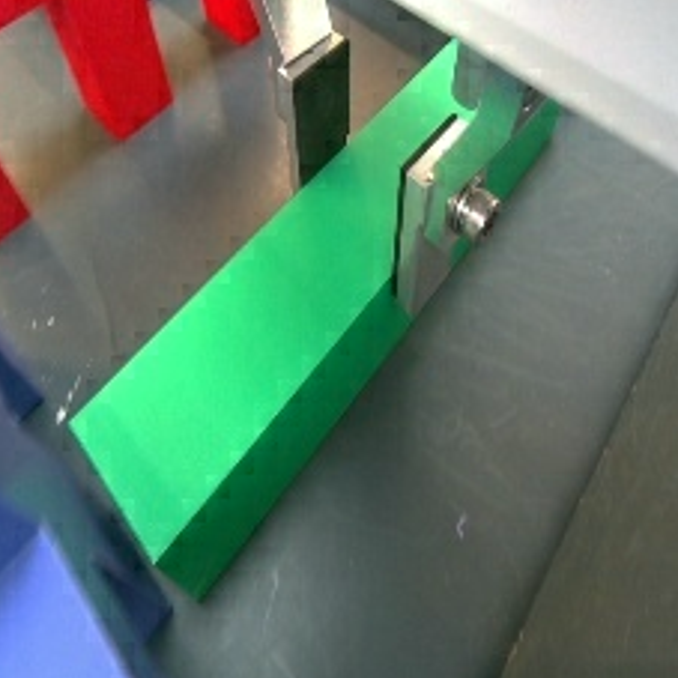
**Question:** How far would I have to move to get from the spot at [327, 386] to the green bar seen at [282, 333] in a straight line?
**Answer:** Approximately 1.7 cm.

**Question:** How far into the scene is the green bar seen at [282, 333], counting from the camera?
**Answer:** Approximately 12.0 cm.

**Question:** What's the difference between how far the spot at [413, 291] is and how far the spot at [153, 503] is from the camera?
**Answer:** Approximately 2.2 cm.

